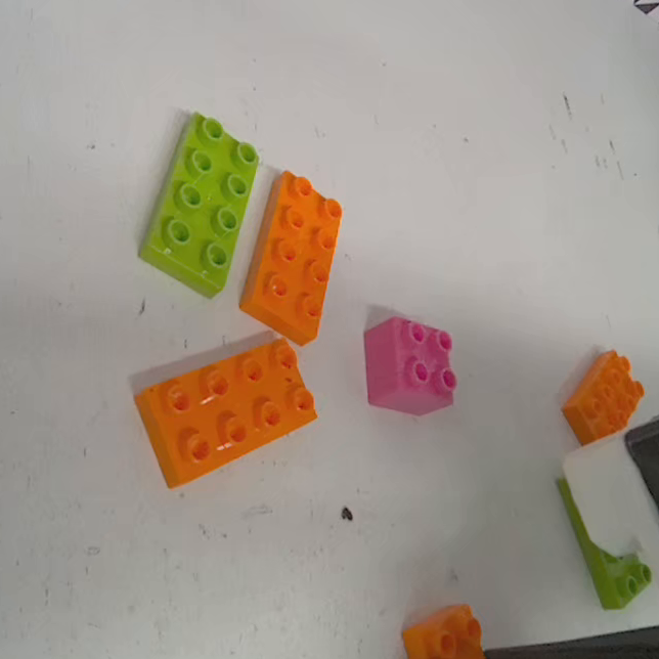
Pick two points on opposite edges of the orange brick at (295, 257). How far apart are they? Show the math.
Physical size: about 3.2 cm
Edge pixels: (257, 246), (330, 268)
Size in the image = sqrt((330 - 257)^2 + (268 - 246)^2) = 76 px
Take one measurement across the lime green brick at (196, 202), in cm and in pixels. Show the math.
Physical size: about 3.1 cm
Edge pixels: (164, 190), (242, 219)
Size in the image = sqrt((242 - 164)^2 + (219 - 190)^2) = 83 px
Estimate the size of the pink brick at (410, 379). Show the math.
Physical size: about 3.7 cm
Edge pixels: (407, 319), (413, 413)
Size in the image = sqrt((413 - 407)^2 + (413 - 319)^2) = 94 px
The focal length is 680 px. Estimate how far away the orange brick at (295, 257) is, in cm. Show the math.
Depth = focal length * physical size / size in the image = 680 * 3.2 / 76 = 28.6 cm
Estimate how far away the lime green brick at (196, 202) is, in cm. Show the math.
Depth = focal length * physical size / size in the image = 680 * 3.1 / 83 = 25.4 cm
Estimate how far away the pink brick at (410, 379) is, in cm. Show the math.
Depth = focal length * physical size / size in the image = 680 * 3.7 / 94 = 26.8 cm
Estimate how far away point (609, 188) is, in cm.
47.9
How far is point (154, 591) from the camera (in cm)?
21.5
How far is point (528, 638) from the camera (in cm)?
30.3
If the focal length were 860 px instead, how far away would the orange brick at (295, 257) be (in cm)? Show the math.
Depth = focal length * physical size / size in the image = 860 * 3.2 / 76 = 36.2 cm
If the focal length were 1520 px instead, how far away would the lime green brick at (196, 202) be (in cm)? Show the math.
Depth = focal length * physical size / size in the image = 1520 * 3.1 / 83 = 56.8 cm
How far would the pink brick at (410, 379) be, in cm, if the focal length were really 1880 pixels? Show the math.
Depth = focal length * physical size / size in the image = 1880 * 3.7 / 94 = 74.0 cm
